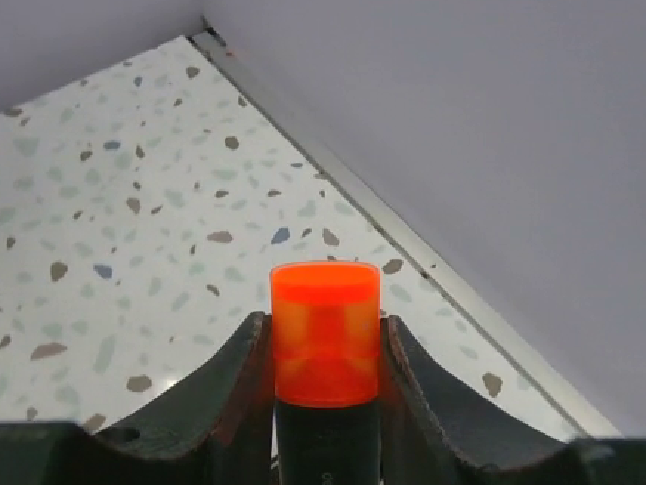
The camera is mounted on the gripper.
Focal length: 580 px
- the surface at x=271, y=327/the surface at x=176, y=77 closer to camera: The surface at x=271, y=327.
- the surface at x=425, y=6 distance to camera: 39.5 centimetres.
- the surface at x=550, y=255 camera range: 41.8 centimetres.
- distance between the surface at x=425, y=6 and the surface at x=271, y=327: 32.6 centimetres.
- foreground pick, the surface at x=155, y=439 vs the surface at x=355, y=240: The surface at x=155, y=439.
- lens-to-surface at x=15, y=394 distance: 43.5 centimetres.
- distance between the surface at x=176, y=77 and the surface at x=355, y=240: 28.0 centimetres.
